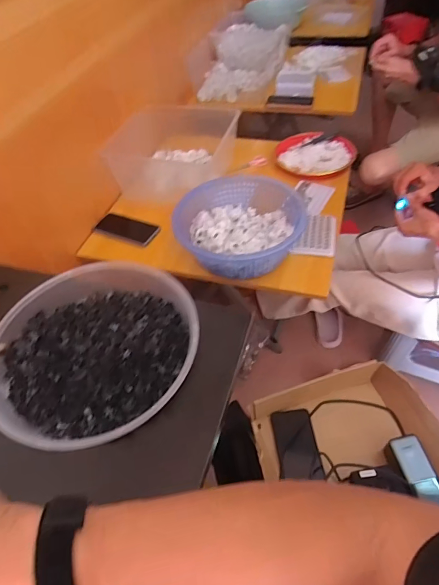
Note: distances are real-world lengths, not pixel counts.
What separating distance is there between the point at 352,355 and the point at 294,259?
0.572 metres

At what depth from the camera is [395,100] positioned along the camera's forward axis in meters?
1.735

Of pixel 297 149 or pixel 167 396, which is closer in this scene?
pixel 167 396

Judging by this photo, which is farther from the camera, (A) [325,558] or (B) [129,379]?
(B) [129,379]

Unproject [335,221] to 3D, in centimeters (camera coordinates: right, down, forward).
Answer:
(27.4, -16.8, 92.9)

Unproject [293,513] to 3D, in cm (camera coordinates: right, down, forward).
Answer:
(4.5, 13.4, 23.7)

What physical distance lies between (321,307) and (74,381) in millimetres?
862

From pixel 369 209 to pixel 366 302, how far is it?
874 millimetres

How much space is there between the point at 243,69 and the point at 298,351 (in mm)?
1106

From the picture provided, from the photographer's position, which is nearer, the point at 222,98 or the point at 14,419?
the point at 14,419

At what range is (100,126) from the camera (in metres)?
1.027

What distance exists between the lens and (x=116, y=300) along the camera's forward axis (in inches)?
19.67

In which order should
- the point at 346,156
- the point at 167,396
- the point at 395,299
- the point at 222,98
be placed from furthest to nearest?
the point at 222,98 > the point at 346,156 > the point at 395,299 > the point at 167,396

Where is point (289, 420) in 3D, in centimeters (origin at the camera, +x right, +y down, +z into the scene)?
(14.0, 25.6, 78.7)

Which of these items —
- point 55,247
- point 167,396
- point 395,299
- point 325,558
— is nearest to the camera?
point 325,558

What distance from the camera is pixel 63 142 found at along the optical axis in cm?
90.7

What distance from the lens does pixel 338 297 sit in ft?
3.453

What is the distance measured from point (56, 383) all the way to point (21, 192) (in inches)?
20.71

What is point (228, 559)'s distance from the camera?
8.77 inches

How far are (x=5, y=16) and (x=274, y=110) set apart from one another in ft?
2.972

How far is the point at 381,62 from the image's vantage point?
1.390 m

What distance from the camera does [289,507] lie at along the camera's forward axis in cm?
23.9

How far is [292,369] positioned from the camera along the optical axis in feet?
4.176
